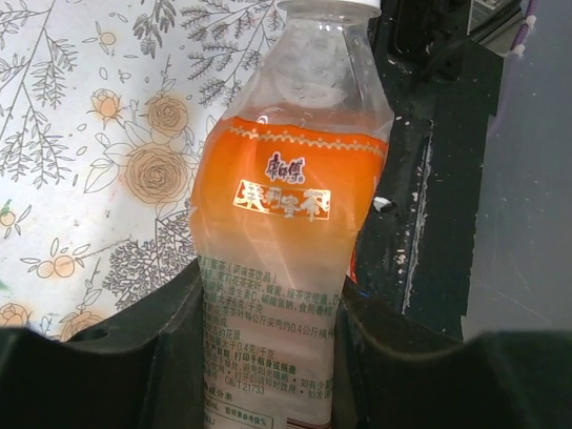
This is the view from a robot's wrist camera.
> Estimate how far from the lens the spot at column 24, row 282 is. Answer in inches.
8.9 inches
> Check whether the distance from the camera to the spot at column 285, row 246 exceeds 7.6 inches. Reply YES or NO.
NO
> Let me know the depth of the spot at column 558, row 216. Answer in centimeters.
37.8 centimeters
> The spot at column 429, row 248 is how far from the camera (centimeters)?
32.2 centimeters
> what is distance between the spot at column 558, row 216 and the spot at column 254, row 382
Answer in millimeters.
378 millimeters
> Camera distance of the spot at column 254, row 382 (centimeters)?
10.1 centimeters
